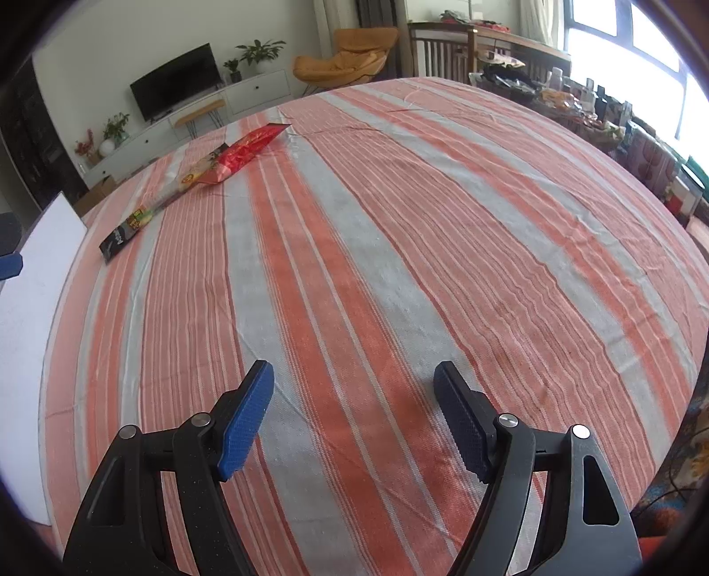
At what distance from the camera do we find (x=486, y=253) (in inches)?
6.17

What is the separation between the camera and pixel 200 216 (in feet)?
0.758

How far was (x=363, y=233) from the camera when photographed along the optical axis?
0.180 metres

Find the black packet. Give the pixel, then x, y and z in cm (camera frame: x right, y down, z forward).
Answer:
(133,228), at (-25.3, -7.5, 23.7)

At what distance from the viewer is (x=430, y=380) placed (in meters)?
0.119

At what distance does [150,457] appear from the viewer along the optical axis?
0.056 m

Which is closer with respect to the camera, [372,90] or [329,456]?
[329,456]

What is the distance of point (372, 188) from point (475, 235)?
0.091m

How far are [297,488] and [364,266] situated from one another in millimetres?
126

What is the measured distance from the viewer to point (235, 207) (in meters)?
0.227

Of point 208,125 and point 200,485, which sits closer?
point 200,485

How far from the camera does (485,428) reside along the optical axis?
6.8 centimetres

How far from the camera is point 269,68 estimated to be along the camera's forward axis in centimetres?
183.1

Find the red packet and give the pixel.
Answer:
(241, 153)

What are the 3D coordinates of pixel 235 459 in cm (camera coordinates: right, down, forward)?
(-3.6, 5.2, 6.8)

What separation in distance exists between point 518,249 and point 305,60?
2.158m

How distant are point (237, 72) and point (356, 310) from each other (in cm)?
287.0

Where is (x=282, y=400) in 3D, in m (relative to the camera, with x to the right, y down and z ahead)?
(-0.033, 0.052, 0.123)

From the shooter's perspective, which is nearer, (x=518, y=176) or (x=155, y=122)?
(x=518, y=176)
